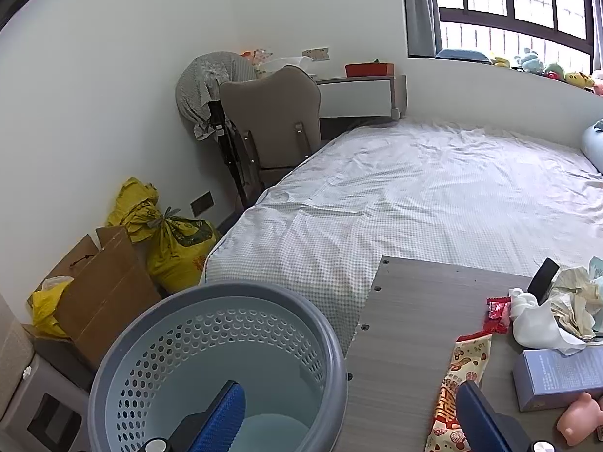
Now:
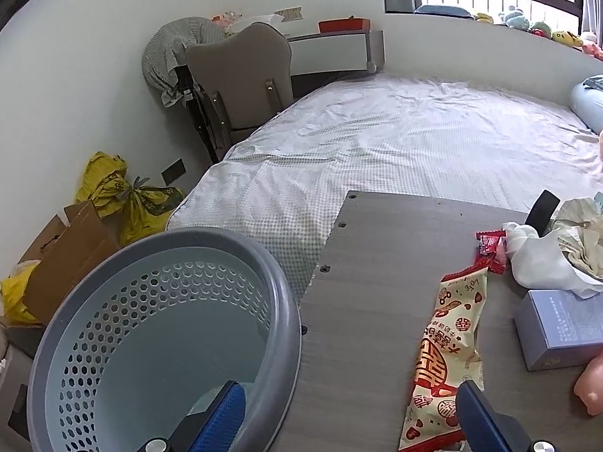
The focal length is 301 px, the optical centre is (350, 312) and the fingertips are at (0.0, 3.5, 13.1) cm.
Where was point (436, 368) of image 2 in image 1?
[450, 409]
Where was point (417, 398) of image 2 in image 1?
[436, 429]
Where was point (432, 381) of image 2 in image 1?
[446, 417]
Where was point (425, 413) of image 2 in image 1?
[441, 440]
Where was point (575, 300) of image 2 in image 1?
[560, 357]
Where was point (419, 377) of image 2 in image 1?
[437, 415]
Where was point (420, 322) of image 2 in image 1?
[439, 374]
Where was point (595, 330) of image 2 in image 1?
[575, 380]
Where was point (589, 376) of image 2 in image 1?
[567, 415]
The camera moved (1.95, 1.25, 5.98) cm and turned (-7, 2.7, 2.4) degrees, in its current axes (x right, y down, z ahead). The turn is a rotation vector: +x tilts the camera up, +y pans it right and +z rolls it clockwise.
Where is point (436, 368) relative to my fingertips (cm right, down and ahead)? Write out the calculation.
In image 1: (450, 409)
Lens distortion: small
Without the rotation = (450, 409) rotated by (7, -2.7, -2.4) degrees = (435, 365)
Shift in y = 365 - 368 = -3 px, too small to triangulate
Depth ≈ 16.2 cm
Right of the camera ≈ 4.9 cm
Down from the camera ≈ 3.1 cm
Offset = (right, down, depth) - fingertips = (4.9, 3.1, 16.2) - (0.0, 3.5, 13.1) = (4.9, -0.4, 3.1) cm
Between the fingers? no
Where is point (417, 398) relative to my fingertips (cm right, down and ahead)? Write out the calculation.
In image 1: (436, 429)
Lens distortion: too large to triangulate
Depth ≈ 14.6 cm
Right of the camera ≈ 3.4 cm
Down from the camera ≈ 4.3 cm
Offset = (right, down, depth) - fingertips = (3.4, 4.3, 14.6) - (0.0, 3.5, 13.1) = (3.4, 0.8, 1.5) cm
Between the fingers? maybe
